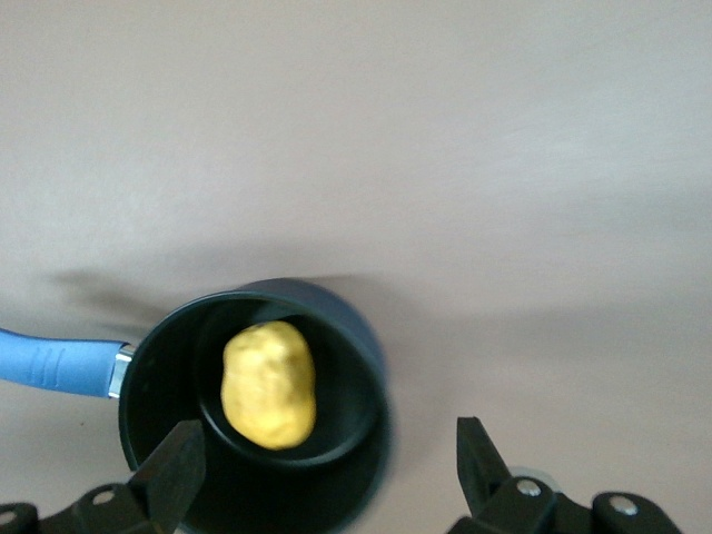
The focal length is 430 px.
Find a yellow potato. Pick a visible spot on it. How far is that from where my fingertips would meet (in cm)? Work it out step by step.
Where the fingertips would meet: at (330, 425), depth: about 16.4 cm
Yellow potato: at (268, 399), depth: about 28.5 cm
Forward = object depth - fingertip depth = 28.5 - 16.4 = 12.1 cm
Right of the fingertips: about -4.9 cm
Down from the fingertips: about 2.7 cm
Straight-line distance = sqrt(forward^2 + right^2 + down^2) = sqrt(12.1^2 + (-4.9)^2 + 2.7^2) = 13.3 cm
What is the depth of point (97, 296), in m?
0.337
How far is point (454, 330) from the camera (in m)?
0.319
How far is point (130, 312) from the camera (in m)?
0.336
